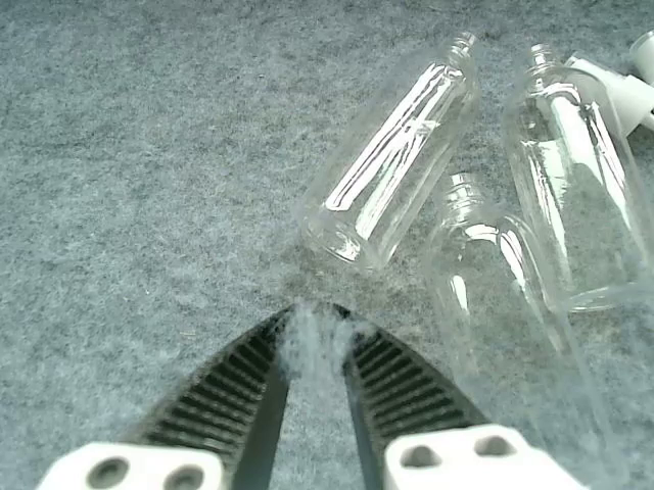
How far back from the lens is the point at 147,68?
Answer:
around 24.0 cm
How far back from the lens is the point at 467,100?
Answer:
around 22.2 cm
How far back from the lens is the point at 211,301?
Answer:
around 19.3 cm
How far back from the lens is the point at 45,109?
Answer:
around 23.5 cm
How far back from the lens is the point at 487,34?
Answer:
around 23.6 cm
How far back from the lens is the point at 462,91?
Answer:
around 22.4 cm
